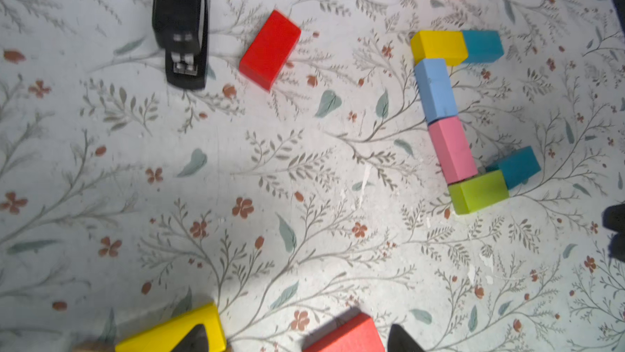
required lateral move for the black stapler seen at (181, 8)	left
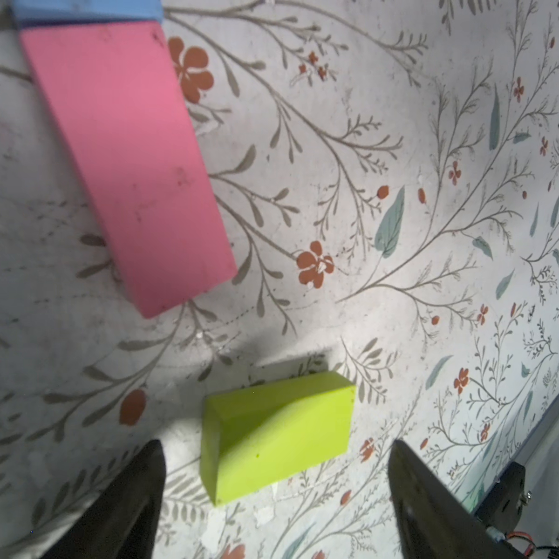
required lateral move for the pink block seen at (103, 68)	left
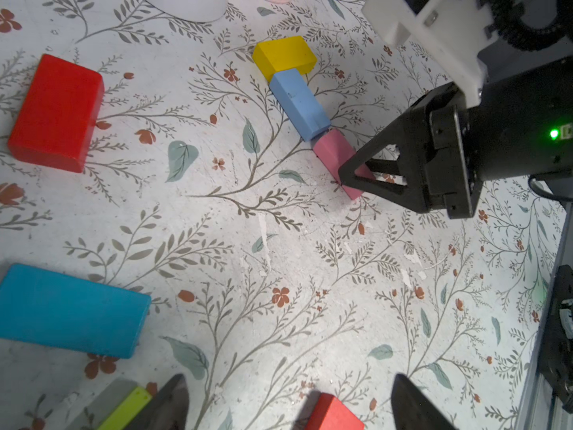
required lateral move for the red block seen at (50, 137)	left
